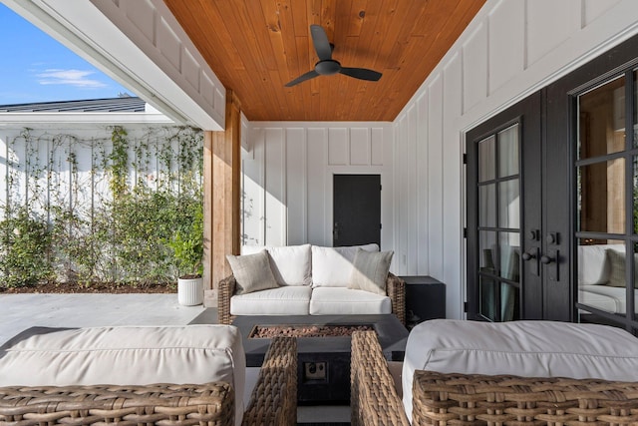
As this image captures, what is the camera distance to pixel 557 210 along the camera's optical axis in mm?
1916

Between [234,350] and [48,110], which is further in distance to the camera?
[48,110]

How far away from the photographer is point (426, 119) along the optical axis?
4.12m

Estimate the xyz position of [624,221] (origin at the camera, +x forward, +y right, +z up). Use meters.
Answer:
(1.51, 1.46, -0.04)

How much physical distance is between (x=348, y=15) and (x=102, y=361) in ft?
9.64

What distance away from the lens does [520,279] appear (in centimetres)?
227

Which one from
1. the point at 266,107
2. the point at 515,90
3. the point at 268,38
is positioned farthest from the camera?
the point at 266,107

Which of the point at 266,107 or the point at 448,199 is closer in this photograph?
the point at 448,199

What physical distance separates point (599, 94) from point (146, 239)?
6.20 m

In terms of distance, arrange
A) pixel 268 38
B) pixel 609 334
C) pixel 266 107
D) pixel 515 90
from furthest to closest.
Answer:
pixel 266 107
pixel 268 38
pixel 515 90
pixel 609 334

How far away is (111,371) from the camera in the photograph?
77 centimetres

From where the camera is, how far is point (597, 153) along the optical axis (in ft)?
5.52

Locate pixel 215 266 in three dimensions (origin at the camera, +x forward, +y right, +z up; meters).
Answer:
(4.40, -1.44, -0.75)

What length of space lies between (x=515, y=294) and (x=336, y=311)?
5.07ft

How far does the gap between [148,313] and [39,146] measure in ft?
13.6

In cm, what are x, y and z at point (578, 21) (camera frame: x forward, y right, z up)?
(172, 141, 104)

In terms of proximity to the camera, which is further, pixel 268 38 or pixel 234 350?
pixel 268 38

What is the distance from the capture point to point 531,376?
73 centimetres

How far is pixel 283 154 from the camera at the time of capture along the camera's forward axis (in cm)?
597

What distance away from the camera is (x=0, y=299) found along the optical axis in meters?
4.94

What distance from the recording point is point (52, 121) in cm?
516

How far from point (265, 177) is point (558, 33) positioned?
4783mm

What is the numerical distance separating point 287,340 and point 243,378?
677 millimetres
